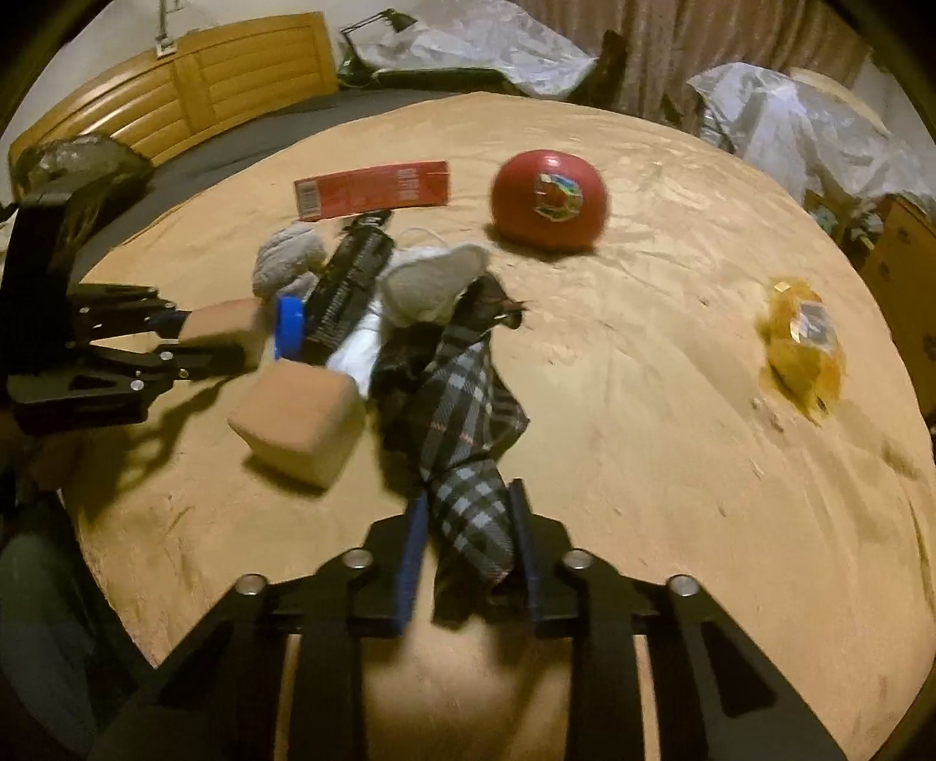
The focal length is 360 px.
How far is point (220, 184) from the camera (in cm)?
39.6
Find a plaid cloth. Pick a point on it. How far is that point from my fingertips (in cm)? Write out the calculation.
Where the fingertips would meet: at (471, 494), depth ≈ 12.9 cm
Plaid cloth: at (450, 413), depth ≈ 11.4 cm
Forward = object depth − fingertip depth = 11.4 − 12.9 = -1.5 cm
Right of the fingertips ≈ -0.7 cm
Down from the fingertips ≈ -3.1 cm
Total distance = √(forward² + right² + down²) = √((-1.5)² + (-0.7)² + (-3.1)²) = 3.5 cm
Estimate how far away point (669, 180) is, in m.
0.38
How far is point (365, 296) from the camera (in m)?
0.16
